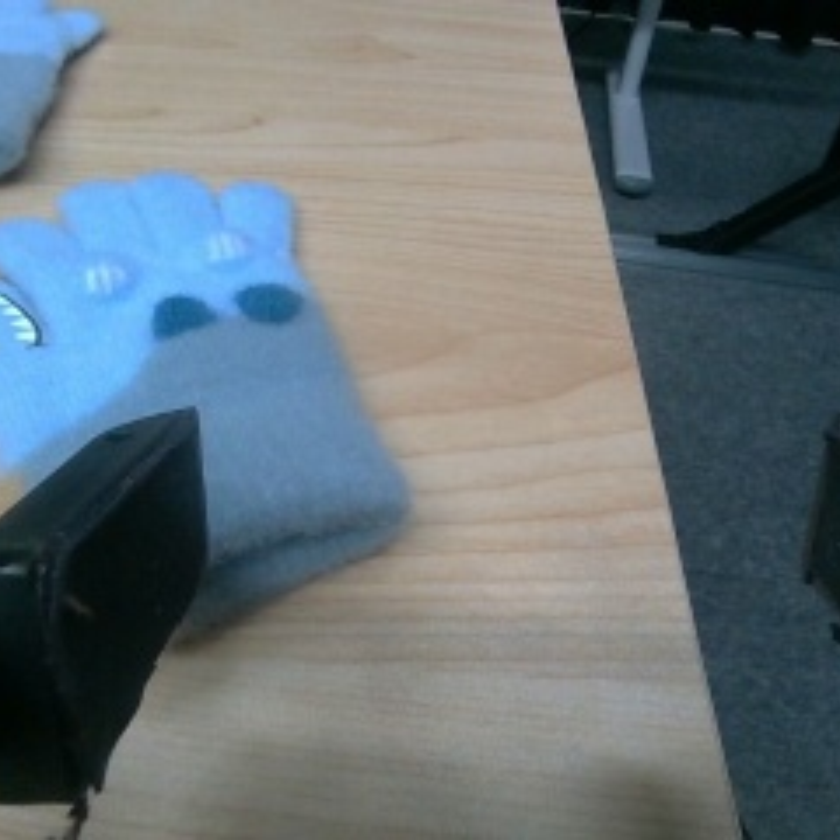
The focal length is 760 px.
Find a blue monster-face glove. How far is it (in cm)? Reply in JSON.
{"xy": [176, 351], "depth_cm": 15.1}
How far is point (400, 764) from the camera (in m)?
0.115
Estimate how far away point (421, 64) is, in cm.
28.6
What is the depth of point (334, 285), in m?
0.191
